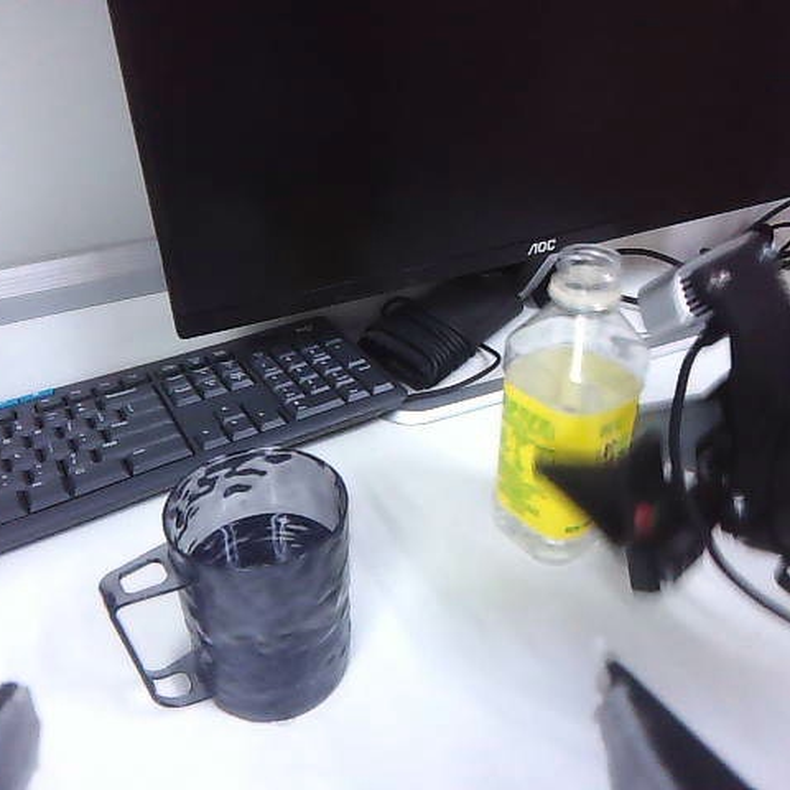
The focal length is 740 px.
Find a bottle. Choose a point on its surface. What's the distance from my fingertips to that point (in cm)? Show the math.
Where the fingertips would meet: at (311, 696), depth ≈ 9.5 cm
Bottle: at (576, 361), depth ≈ 35.6 cm
Forward = object depth - fingertip depth = 35.6 - 9.5 = 26.1 cm
Right of the fingertips ≈ 10.1 cm
Down from the fingertips ≈ -5.5 cm
Distance = √(forward² + right² + down²) = √(26.1² + 10.1² + (-5.5)²) = 28.5 cm
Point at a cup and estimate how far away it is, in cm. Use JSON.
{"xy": [255, 552], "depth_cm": 36.9}
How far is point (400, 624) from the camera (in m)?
0.38
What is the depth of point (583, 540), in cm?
40.8
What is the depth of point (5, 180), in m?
0.48
